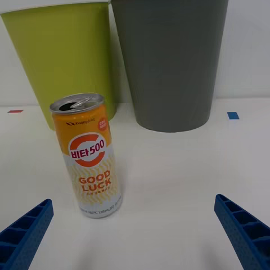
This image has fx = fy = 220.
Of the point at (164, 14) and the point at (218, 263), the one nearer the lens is the point at (218, 263).
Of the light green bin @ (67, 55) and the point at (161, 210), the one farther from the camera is the light green bin @ (67, 55).
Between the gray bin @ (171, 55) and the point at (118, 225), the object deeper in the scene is the gray bin @ (171, 55).
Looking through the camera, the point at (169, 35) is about 32.9cm away.
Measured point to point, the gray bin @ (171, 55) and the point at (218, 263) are 28.3cm apart.
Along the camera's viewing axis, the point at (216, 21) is 34.1cm out.
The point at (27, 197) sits 29.8cm from the camera.
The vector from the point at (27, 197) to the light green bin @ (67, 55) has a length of 24.2cm.
